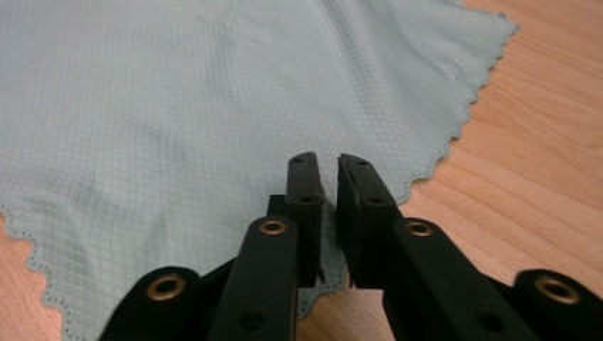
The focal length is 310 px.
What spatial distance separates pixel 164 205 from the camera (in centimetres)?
11.0

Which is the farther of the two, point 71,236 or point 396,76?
point 396,76

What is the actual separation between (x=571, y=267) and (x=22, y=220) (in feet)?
0.615

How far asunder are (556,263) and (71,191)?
0.173m

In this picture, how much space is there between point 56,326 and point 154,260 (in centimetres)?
3.4

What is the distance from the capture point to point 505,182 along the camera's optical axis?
0.404ft

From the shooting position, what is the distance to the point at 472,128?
0.449 ft

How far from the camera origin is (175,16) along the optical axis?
0.162m

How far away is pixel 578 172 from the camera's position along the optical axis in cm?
12.8

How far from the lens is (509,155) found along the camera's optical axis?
13.0cm

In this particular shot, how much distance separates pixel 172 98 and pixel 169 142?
0.90 inches

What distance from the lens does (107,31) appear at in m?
0.153

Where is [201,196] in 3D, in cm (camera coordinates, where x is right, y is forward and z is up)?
(-3.6, 11.2, -1.0)

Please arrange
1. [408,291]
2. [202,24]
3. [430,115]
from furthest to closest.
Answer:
[202,24], [430,115], [408,291]

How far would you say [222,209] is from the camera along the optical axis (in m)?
0.105

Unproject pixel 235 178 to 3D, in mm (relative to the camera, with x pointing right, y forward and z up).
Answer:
(-25, 116, -3)

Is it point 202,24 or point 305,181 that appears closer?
point 305,181

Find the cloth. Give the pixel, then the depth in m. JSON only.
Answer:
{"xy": [214, 107], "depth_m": 0.132}
